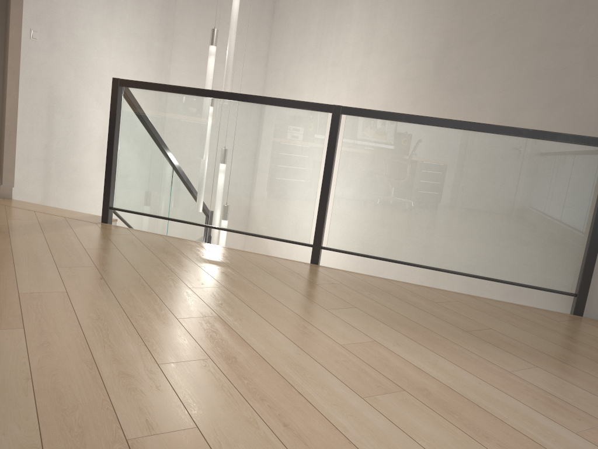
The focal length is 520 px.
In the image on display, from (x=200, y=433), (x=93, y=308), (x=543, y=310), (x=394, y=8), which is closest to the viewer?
(x=200, y=433)

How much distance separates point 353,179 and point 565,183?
3.93ft

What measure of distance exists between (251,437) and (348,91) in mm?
4228

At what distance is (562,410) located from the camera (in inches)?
68.2

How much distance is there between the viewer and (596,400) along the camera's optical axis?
1.85 m

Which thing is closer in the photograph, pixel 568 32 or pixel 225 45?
pixel 568 32

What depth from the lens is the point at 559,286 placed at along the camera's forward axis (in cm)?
298

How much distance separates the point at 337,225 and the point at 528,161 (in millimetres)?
1167

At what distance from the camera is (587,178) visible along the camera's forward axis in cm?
288

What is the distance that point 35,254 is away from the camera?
2668 millimetres

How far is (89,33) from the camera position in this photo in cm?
457

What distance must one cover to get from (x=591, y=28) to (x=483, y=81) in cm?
78

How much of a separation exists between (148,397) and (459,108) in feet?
10.6

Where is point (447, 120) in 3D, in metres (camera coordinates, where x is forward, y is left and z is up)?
(3.00, -0.86, 0.60)

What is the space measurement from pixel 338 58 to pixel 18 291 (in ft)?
13.1

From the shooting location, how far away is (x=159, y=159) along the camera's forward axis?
3513 mm

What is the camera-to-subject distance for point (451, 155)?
9.99 ft

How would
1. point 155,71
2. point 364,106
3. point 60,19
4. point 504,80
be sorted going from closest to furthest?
point 504,80 < point 60,19 < point 364,106 < point 155,71

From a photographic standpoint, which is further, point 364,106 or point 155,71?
point 155,71

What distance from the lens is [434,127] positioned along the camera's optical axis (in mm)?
3049

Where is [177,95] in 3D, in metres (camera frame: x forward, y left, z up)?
(3.42, 0.80, 0.86)

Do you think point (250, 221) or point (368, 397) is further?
point (250, 221)

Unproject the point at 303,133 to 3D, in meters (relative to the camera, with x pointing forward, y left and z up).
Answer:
(3.25, -0.03, 0.57)
